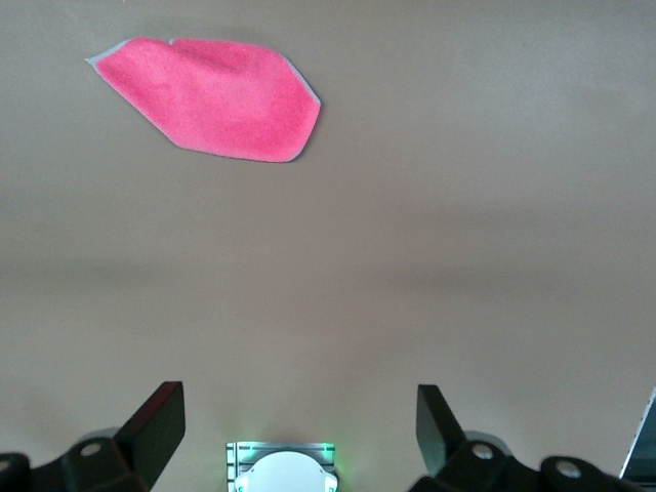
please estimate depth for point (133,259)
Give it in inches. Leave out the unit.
23.3
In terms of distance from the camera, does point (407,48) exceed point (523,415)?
no
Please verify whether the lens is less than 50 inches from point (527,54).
yes
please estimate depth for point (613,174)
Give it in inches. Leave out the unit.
22.9
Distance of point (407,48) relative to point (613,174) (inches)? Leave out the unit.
14.2
